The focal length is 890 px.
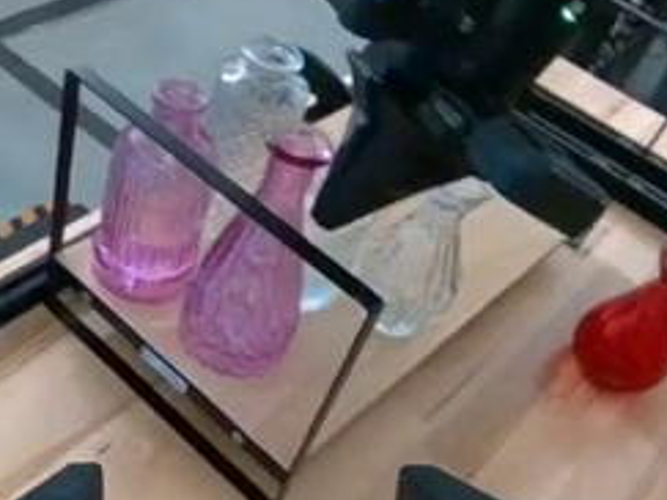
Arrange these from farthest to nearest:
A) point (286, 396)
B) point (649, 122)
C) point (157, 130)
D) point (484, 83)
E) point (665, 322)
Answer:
point (649, 122) → point (665, 322) → point (286, 396) → point (157, 130) → point (484, 83)

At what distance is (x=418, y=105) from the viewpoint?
0.402 meters

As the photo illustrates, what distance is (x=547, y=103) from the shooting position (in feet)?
2.970

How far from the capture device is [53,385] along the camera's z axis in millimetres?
513

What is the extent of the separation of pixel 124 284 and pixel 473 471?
0.249 meters

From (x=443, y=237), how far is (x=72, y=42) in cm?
202.6

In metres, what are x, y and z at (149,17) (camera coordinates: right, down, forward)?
(-0.525, -0.652, 2.540)

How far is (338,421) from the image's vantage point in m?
0.512

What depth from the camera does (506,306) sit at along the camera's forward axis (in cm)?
69.9

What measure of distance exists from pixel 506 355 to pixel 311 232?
0.698ft

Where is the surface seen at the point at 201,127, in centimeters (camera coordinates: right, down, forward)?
(-7.2, -6.5, 48.4)

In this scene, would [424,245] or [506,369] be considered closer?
[424,245]

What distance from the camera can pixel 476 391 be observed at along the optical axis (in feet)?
2.050

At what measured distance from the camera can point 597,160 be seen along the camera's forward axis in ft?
2.817

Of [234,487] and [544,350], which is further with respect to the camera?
[544,350]

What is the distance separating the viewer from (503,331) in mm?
679

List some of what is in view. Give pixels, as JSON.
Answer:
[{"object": "clear vase", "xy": [421, 254]}]

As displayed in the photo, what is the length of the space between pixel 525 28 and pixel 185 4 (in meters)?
2.414
